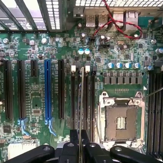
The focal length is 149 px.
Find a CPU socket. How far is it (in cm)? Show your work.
Pixel: (120, 122)
Edges: (105, 120), (144, 120)
Size in pixels = 144 - 105 = 39 px
Actual size ≈ 6.4 cm
Distance = focal length · actual size / size in pixels = 149 · 6.4 / 39 = 24.5 cm
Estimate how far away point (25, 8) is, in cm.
15.4
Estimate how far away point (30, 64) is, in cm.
22.1
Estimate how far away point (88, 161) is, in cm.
10.2
